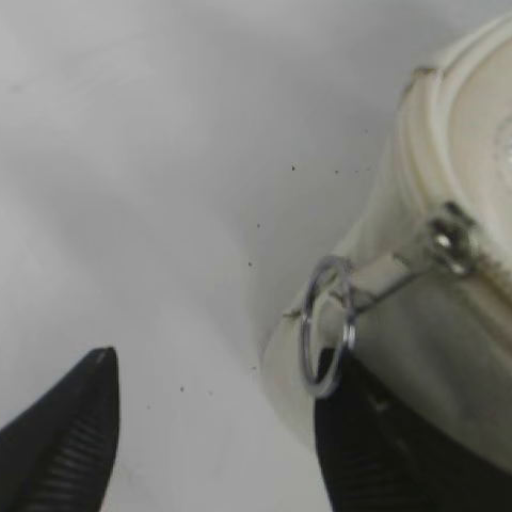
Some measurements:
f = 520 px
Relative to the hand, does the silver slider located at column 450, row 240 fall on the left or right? Right.
